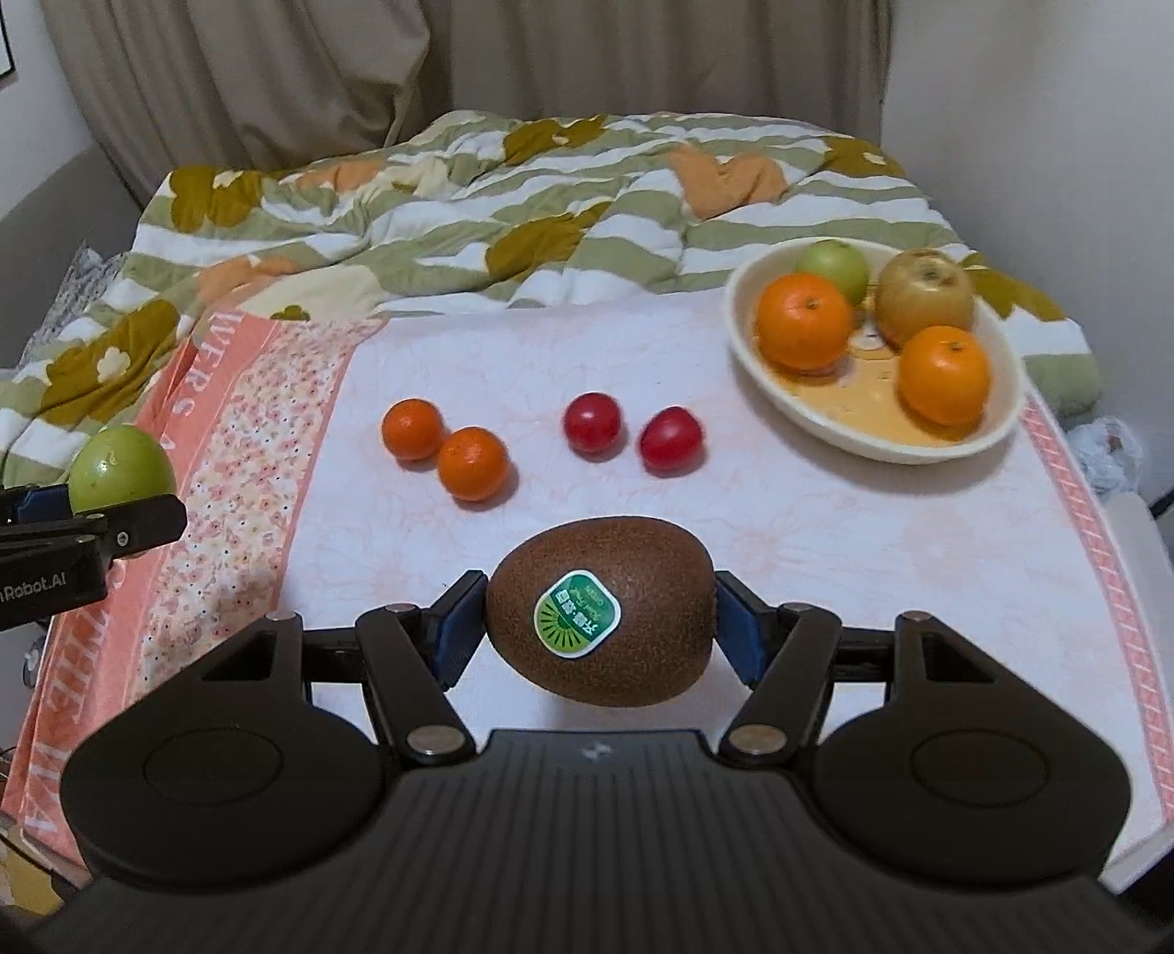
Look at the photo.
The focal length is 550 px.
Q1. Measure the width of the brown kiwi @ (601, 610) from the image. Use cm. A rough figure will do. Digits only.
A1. 5

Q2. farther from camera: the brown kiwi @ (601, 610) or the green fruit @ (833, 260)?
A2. green fruit

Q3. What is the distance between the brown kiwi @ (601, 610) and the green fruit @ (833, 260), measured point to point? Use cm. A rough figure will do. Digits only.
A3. 29

